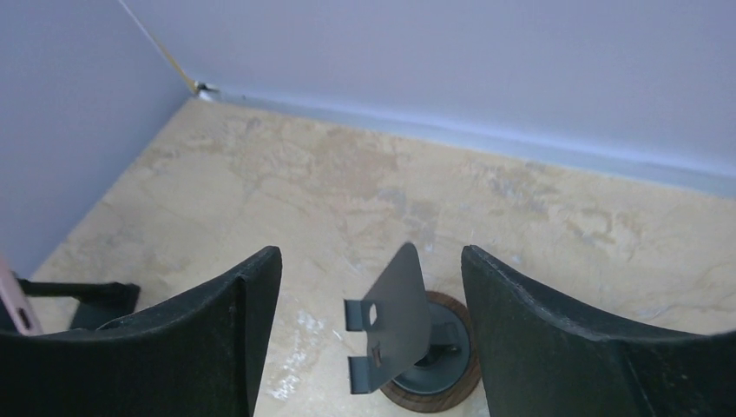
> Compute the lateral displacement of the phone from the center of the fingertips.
26.9cm to the left to line up with the phone.
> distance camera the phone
28.2cm, roughly.
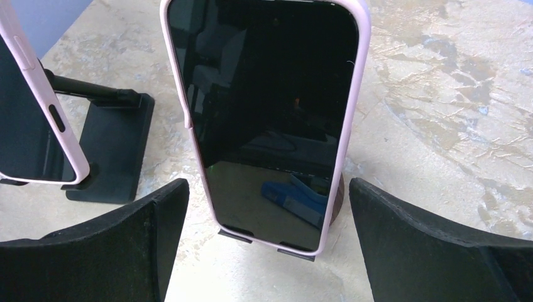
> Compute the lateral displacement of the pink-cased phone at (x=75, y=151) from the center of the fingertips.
13.4cm to the left to line up with the pink-cased phone at (x=75, y=151).
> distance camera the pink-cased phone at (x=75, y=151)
18.7cm, roughly.
